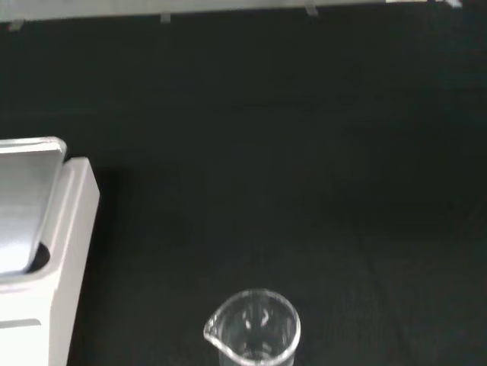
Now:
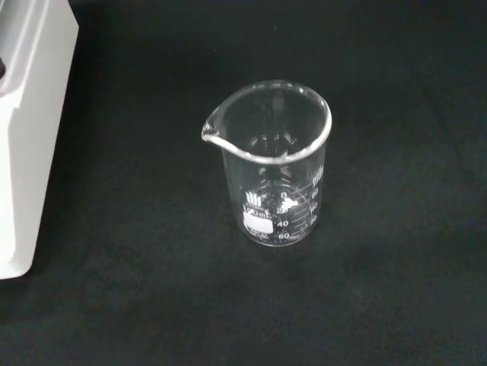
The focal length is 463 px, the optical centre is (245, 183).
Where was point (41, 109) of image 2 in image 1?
[70, 281]
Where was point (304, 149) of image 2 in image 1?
[279, 356]
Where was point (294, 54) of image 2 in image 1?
[272, 231]
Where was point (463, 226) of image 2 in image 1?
out of view
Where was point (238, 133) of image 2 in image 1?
[229, 329]
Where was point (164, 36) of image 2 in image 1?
[169, 205]
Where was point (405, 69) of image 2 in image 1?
[359, 254]
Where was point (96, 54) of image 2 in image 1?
[111, 218]
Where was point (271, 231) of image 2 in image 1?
out of view
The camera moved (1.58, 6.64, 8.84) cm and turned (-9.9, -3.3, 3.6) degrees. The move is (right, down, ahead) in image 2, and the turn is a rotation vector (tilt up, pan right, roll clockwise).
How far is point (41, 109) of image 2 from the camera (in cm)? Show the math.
In image 1: (70, 281)
Lens distortion: small
Corrected for the turn = (70, 281) rotated by (9.9, 3.3, -3.6) degrees = (107, 208)
Disparity in y = 208 − 109 = 99 px
Pixels from centre = 208 − 183 = 25 px
Depth = (focal length × move down − pixels from centre × move ahead) / disparity = (463 × 6.64 − 25 × 8.84) / 99 = (3074.32 − 221) / 99 = 2853.32 / 99 = 28.8 cm
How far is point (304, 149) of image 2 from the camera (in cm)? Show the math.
In image 1: (279, 356)
Lens distortion: small
Corrected for the turn = (279, 356) rotated by (9.9, 3.3, -3.6) degrees = (312, 267)
Disparity in y = 267 − 149 = 118 px
Pixels from centre = 267 − 183 = 84 px
Depth = (focal length × move down − pixels from centre × move ahead) / disparity = (463 × 6.64 − 84 × 8.84) / 118 = (3074.32 − 742.56) / 118 = 2331.76 / 118 = 19.8 cm
